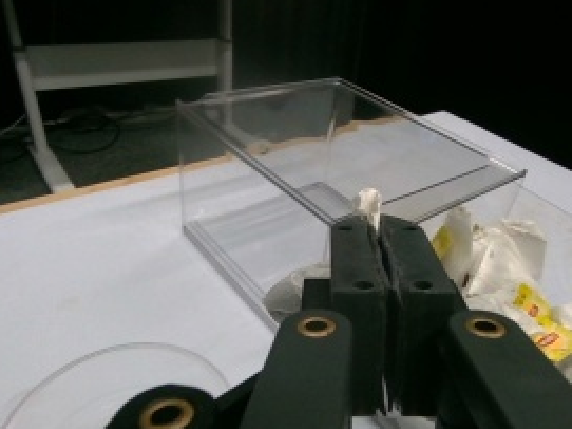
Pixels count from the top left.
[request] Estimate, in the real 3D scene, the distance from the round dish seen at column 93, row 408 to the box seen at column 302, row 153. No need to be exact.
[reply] 298 millimeters.
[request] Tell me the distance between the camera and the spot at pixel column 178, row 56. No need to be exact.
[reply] 1820 millimeters.
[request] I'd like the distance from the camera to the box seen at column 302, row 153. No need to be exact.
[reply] 428 millimeters.
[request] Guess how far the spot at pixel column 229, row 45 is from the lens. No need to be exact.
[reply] 1871 millimeters.
